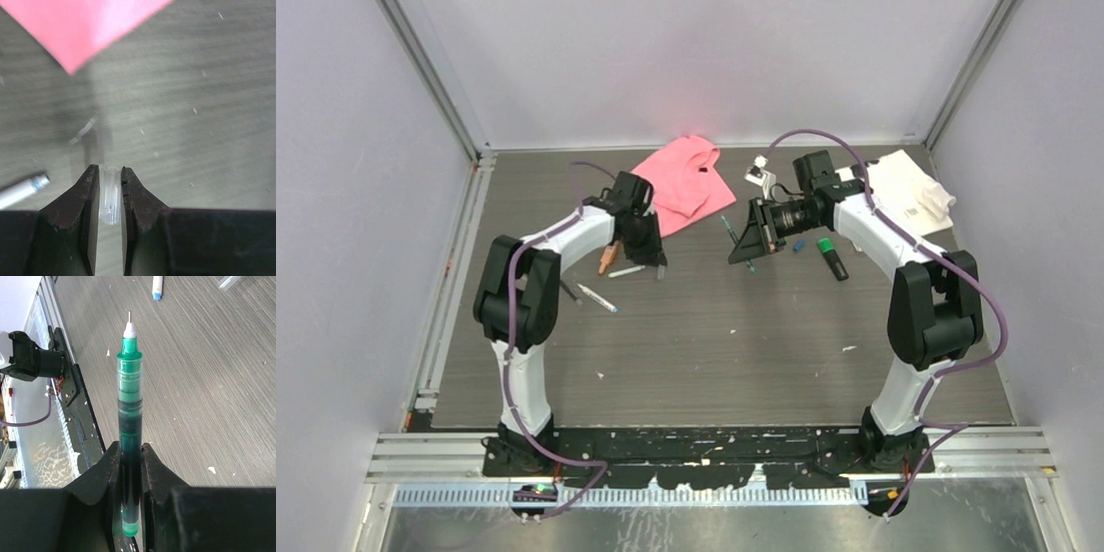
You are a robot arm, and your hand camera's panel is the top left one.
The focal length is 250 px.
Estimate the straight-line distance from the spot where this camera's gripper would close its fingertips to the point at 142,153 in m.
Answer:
0.042

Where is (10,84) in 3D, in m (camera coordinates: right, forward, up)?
(-0.069, 0.127, 0.029)

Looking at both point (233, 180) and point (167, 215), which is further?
point (233, 180)

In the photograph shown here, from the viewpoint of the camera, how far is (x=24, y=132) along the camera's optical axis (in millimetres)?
141

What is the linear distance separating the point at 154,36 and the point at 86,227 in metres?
0.117

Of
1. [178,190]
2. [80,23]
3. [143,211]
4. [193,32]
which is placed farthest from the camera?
[178,190]

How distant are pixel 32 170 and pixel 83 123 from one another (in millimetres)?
45

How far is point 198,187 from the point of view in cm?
22.5

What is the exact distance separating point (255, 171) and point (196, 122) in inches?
3.86

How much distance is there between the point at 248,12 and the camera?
0.545 feet

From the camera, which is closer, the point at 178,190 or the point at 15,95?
the point at 15,95

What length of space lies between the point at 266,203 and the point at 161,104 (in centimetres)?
19.0

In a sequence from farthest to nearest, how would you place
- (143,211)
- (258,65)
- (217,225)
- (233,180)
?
1. (233,180)
2. (258,65)
3. (143,211)
4. (217,225)

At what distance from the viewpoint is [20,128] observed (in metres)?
0.139

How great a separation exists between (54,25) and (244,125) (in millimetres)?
165

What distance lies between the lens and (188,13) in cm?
15.0

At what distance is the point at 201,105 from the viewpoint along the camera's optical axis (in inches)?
7.28

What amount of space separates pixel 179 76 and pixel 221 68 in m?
0.033

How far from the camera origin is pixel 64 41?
4.67 inches

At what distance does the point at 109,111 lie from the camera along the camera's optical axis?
15.7 cm

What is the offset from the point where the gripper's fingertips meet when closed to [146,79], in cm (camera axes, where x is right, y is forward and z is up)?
(2.3, 1.0, 5.6)

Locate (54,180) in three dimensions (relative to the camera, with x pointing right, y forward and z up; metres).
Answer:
(-0.057, 0.164, -0.029)

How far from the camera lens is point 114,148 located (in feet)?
0.563

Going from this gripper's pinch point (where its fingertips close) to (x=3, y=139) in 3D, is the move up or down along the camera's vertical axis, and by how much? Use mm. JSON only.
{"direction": "up", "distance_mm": 18}

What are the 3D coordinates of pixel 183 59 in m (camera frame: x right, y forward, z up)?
(0.029, 0.162, 0.050)

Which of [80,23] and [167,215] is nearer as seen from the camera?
[167,215]

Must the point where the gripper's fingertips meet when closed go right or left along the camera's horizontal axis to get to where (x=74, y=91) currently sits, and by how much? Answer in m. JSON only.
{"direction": "left", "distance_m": 0.019}
